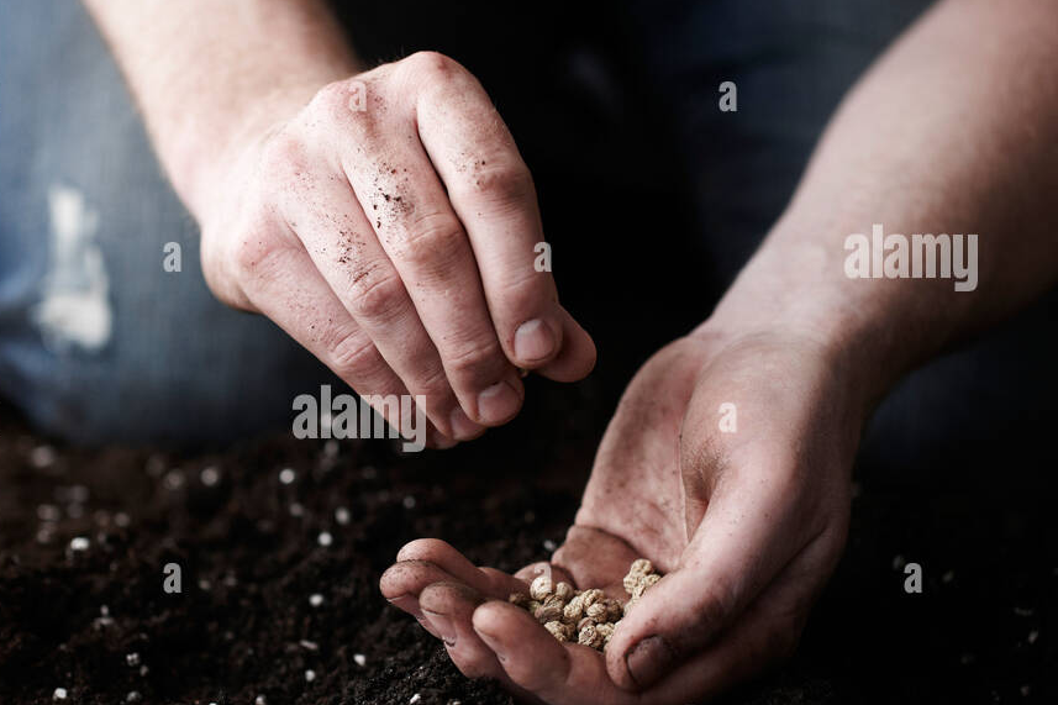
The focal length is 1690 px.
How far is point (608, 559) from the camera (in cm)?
55.5
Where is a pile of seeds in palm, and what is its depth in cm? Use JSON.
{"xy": [584, 606], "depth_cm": 52.5}
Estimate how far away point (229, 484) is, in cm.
67.1
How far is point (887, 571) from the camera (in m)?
0.591
